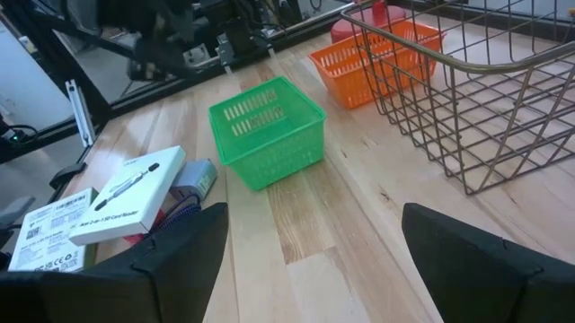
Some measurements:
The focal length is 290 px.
Give me the depth of the surface at (279, 173). Roughly is fine. Reply in plain English.
It's about 31 cm away.
Find the depth of the surface at (94, 156). Roughly is fine. Reply in plain English.
54 cm, roughly.
What's the camera's distance to the surface at (537, 209)? Roughly is fine. Reply in plain English.
The surface at (537, 209) sits about 21 cm away.
If I'm looking through this camera, how far away is the surface at (473, 139)? Roughly is fine. Reply in plain English.
I'd estimate 28 cm.
Distance of the surface at (314, 246) from the lens? Roughly is fine. Reply in plain English.
Maybe 24 cm.
